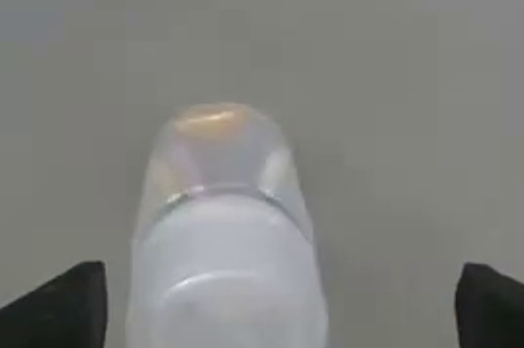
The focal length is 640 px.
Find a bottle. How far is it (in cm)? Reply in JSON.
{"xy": [225, 300], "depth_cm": 9.8}
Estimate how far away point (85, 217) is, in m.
0.170
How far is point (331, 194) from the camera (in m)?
0.171
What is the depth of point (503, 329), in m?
0.090
